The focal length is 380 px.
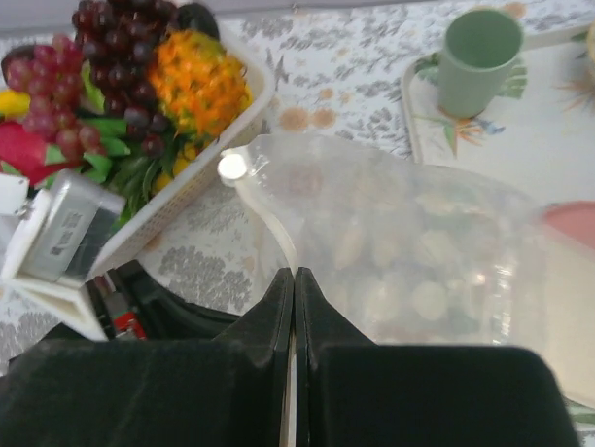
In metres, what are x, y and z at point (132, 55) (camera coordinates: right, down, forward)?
(-0.146, -0.148, 0.337)

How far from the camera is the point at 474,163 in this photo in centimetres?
45.5

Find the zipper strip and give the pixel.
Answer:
(269,219)

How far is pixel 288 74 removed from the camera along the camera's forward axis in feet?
1.784

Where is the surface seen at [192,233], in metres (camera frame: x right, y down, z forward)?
(-0.138, 0.013, 0.501)

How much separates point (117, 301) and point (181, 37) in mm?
285

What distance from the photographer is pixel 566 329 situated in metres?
0.383

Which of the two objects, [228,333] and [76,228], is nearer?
[228,333]

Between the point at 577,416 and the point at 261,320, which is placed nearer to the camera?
the point at 261,320

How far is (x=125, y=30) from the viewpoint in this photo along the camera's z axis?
33.7 cm

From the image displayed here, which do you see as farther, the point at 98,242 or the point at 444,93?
the point at 444,93

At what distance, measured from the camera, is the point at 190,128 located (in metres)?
0.369

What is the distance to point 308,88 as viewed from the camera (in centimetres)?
53.2

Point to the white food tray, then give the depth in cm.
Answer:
[182, 185], 40.5 cm

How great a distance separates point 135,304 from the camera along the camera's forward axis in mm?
173

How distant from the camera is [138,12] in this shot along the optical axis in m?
0.358

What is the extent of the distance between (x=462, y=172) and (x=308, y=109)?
8.50 inches

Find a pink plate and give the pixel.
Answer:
(580, 229)

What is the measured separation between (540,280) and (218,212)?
38.3cm

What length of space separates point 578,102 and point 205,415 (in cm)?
56.8

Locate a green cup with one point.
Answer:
(481, 47)
